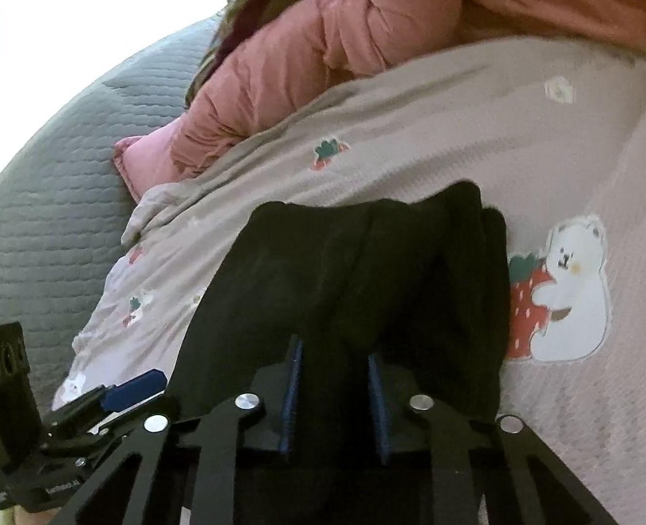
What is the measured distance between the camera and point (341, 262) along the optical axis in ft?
0.506

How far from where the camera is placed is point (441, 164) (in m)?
0.228

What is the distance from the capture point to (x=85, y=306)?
656 mm

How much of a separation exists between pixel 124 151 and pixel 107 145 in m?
0.078

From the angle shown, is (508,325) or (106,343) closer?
(508,325)

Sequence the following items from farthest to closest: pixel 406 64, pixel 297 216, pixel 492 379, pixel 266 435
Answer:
pixel 406 64, pixel 297 216, pixel 492 379, pixel 266 435

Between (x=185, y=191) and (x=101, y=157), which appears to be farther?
(x=101, y=157)

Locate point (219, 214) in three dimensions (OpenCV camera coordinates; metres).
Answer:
(-0.169, -0.079, 0.468)

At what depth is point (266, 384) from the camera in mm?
91

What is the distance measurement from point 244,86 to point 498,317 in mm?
505

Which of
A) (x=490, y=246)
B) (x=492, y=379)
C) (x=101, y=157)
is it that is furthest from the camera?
(x=101, y=157)

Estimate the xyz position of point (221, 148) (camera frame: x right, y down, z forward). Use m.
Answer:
(-0.190, -0.212, 0.512)

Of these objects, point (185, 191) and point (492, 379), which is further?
point (185, 191)

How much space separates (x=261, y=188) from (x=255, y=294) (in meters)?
0.269

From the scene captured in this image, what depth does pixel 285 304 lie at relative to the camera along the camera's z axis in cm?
16.0

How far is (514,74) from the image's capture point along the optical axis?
0.229 meters

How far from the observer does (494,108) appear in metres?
0.230

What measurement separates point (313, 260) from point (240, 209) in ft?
0.843

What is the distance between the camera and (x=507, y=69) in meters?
0.236

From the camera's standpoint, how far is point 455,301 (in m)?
0.132

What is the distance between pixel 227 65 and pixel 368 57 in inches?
11.45

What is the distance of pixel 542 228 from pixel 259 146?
453mm

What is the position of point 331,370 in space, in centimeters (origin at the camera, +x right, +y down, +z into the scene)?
(0.3, 4.4, 11.7)
